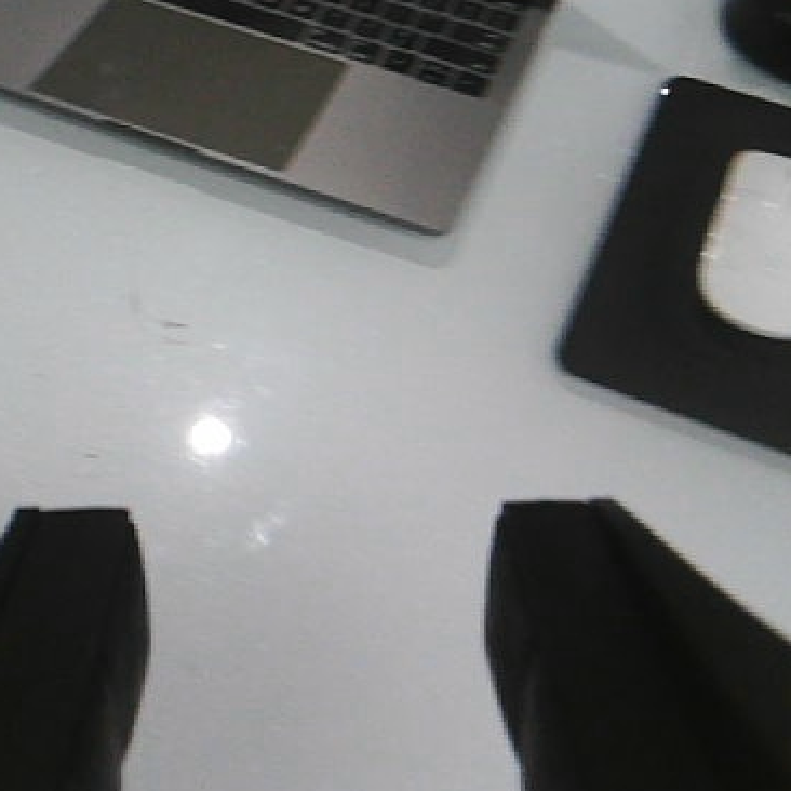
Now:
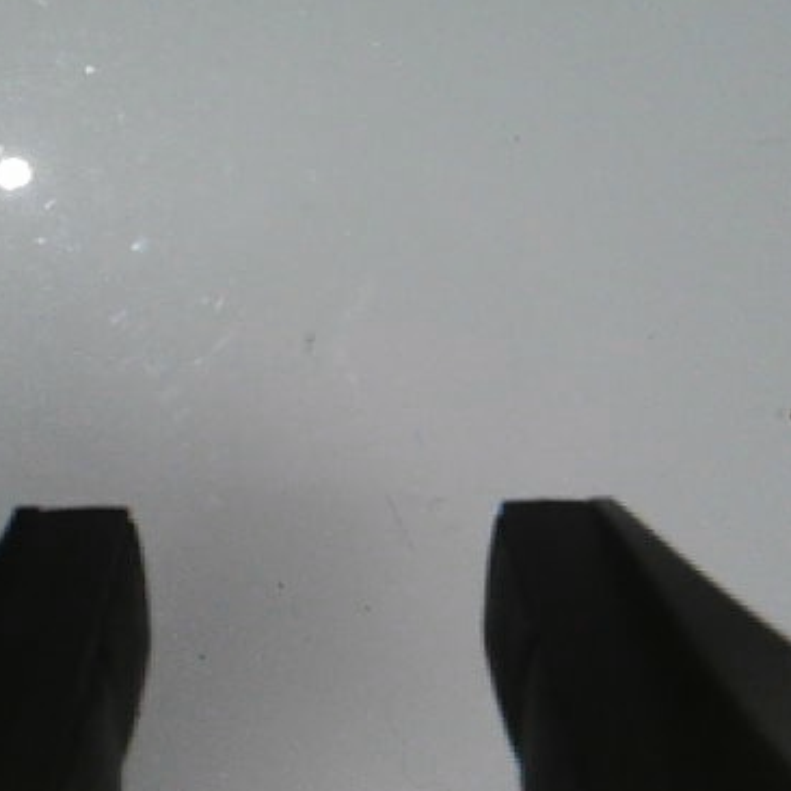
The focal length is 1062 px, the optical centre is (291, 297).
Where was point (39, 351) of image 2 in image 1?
out of view
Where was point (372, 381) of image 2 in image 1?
out of view
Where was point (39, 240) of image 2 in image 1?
out of view
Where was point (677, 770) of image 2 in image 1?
on the gripper
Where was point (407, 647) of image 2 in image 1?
out of view
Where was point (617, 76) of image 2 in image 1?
out of view
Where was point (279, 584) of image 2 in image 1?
out of view
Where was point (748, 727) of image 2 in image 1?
on the gripper
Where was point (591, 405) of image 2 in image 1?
out of view
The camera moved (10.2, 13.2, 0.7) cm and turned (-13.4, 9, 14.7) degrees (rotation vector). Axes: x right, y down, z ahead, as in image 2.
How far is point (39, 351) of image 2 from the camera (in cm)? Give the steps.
Match in image 1: out of view, so can't triangulate
Depth by eye ≈ 32.9 cm
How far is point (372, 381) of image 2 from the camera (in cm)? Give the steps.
Match in image 1: out of view, so can't triangulate
Depth by eye ≈ 32.9 cm
